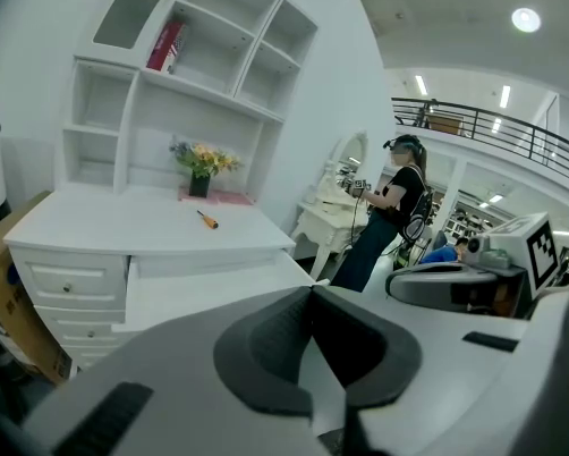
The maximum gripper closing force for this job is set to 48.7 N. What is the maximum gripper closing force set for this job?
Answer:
48.7 N
Is it the case that point 232,176 is closer to the camera than the screwdriver near 207,218?
Answer:
no
Is point 298,99 nearer the camera than point 299,75 is?
Answer:
no
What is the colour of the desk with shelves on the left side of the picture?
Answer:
White
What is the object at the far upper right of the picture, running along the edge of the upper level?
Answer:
A railing
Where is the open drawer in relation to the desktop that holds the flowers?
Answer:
The open drawer is under the desktop.
